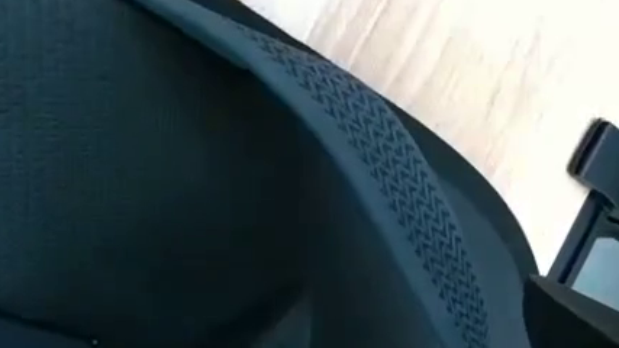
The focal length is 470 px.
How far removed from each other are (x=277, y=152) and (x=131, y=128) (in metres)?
0.032

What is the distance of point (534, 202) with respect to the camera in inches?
7.13

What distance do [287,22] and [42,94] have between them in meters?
0.063

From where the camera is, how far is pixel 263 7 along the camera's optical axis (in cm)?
12.9

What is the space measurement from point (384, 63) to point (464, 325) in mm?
87

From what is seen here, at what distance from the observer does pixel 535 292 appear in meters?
0.092

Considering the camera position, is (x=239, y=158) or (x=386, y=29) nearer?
(x=239, y=158)

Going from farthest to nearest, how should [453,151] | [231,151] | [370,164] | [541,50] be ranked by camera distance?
[541,50], [453,151], [231,151], [370,164]

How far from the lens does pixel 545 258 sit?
0.191m

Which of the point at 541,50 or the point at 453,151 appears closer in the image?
the point at 453,151

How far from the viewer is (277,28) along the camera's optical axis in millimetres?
129

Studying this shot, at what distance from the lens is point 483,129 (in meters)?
0.165

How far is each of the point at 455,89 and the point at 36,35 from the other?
117mm

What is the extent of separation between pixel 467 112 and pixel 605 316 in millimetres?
99

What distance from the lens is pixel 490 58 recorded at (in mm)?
160

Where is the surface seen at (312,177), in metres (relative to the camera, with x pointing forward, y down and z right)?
(0.119, 0.001, 0.001)

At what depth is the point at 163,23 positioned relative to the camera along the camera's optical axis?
0.100 m

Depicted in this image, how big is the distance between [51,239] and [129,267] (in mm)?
16

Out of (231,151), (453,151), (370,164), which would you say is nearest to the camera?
(370,164)

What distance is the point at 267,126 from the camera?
113 mm

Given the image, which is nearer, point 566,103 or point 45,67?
point 45,67

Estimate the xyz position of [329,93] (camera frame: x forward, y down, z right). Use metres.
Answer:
(0.085, -0.014, 0.004)

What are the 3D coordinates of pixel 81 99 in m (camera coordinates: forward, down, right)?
(0.098, -0.014, -0.043)
